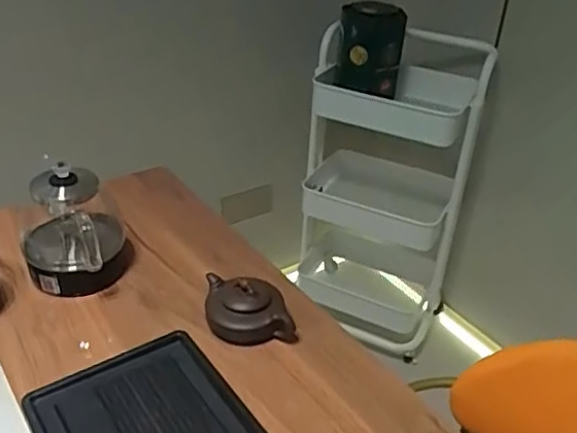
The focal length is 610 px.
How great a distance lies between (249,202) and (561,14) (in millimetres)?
1054

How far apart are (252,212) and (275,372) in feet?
3.927

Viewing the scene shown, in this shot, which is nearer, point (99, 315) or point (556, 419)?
point (556, 419)

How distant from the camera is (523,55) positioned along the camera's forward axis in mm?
1790

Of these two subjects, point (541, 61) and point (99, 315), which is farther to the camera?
point (541, 61)

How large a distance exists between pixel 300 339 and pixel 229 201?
1.128 meters

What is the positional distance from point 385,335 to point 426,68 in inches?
31.27

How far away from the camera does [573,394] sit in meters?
0.799

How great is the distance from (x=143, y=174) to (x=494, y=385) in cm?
72.5

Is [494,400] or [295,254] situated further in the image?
[295,254]

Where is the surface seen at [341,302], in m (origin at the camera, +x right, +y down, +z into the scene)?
(0.166, 0.269, 1.896)

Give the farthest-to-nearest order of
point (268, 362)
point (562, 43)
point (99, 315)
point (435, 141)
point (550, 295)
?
point (550, 295) > point (562, 43) > point (435, 141) > point (99, 315) > point (268, 362)

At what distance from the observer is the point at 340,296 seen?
1901 millimetres

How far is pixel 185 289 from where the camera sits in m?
0.908

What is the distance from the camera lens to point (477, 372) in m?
0.869

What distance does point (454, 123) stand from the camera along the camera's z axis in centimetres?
151.2

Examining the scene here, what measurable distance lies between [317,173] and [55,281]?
45.70 inches

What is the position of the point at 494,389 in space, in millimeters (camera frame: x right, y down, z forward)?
(291, 244, 859)

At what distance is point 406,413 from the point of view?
28.43 inches

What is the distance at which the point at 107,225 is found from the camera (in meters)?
0.940

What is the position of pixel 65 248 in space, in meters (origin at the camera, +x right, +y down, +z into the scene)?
(-0.330, 0.048, 0.896)

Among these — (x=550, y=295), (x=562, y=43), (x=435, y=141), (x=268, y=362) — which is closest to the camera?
(x=268, y=362)

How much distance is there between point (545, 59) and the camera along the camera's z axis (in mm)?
1786
